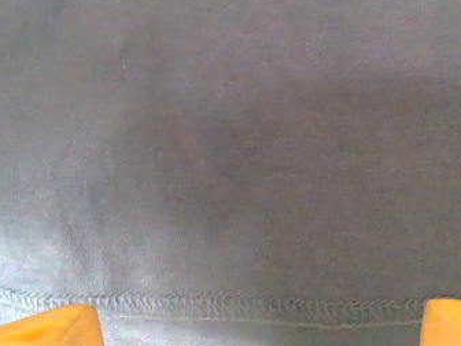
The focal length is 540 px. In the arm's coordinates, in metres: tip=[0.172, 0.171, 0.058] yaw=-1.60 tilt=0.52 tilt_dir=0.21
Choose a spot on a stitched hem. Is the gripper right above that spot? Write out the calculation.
Stitched hem: pixel (298, 312)
Spot straight below the gripper: (282, 276)
Offset right in the picture ≈ 0.003 m
Offset up in the picture ≈ -0.009 m
Picture right, in the arm's axes = (cos(yaw), sin(yaw)) = (cos(-1.60), sin(-1.60)) = (-0.029, -1.000)
Picture up, in the arm's axes = (-sin(yaw), cos(yaw)) = (1.000, -0.029)
Move = offset right × picture right + offset up × picture up = 0.003 × (-0.029, -1.000) + (-0.009) × (1.000, -0.029) = (-0.009, -0.003) m
Goal = tip + move = (0.172, 0.171) + (-0.009, -0.003) = (0.163, 0.168) m
Length of the move = √((-0.009)² + (-0.003)²) = 0.009 m
Lined up (within 0.02 m)? 0.009 < 0.02, so yes
